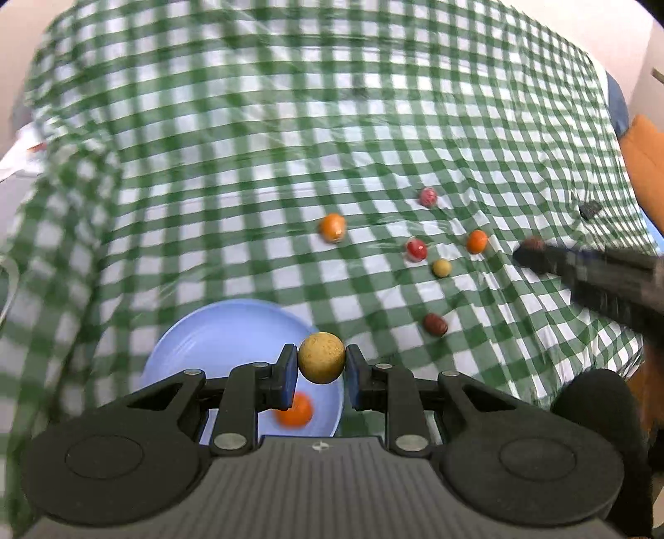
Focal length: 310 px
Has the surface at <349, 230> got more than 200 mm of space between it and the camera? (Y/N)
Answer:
Y
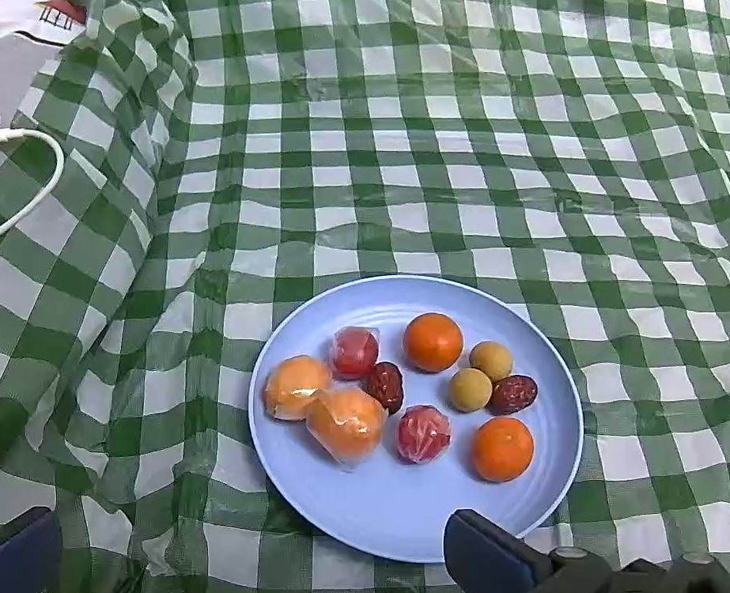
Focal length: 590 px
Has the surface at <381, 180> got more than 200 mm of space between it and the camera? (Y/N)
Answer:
Y
